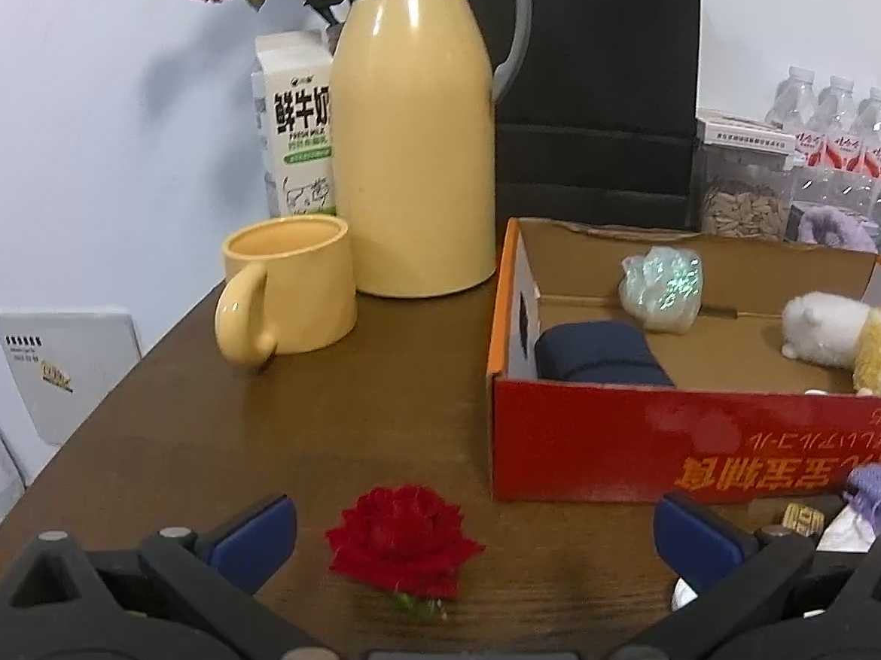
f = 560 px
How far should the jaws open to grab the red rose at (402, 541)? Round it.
roughly 5 cm
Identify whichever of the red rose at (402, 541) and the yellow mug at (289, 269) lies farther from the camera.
the yellow mug
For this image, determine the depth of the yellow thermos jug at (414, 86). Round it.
roughly 39 cm
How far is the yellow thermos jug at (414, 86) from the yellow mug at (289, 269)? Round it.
roughly 17 cm
